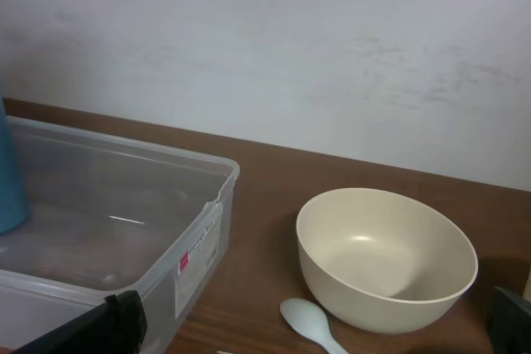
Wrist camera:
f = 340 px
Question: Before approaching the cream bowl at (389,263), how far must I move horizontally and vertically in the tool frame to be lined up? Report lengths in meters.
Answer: The gripper should go 0.090 m to the right and 0.164 m down.

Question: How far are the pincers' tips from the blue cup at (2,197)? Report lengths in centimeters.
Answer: That's about 38.5 cm.

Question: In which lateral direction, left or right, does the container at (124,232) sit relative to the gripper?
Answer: Left.

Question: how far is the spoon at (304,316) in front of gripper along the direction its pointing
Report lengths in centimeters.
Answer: Something like 14.8 cm.

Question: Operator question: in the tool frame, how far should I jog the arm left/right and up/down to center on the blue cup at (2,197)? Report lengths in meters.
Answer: To center the blue cup at (2,197) on the tool axis, the gripper moves 0.305 m to the left and 0.078 m down.

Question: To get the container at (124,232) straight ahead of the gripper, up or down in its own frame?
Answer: In the gripper's own frame, pointing straight at the container at (124,232) requires the gripper to move down.

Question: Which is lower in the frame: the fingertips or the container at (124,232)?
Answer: The fingertips are lower in the frame.

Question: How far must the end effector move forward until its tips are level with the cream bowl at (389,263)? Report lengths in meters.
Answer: 0.235 m in the pointing direction.

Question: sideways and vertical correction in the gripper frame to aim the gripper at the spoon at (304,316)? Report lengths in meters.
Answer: To line the gripper up with the spoon at (304,316) in its own frame, it should move 0.003 m to the left and 0.154 m down.

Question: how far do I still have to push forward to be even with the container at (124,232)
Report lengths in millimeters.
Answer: Around 241 mm forward.

